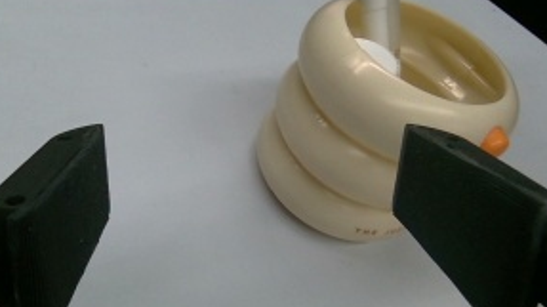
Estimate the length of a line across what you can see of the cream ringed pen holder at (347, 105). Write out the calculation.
True size ≈ 12.7 cm
Edges: (337, 236), (438, 14)
Apparent size = √((438 - 337)² + (236 - 14)²) = 244 px
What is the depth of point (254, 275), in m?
0.202
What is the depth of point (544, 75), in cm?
42.6
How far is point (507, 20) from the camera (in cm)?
50.2
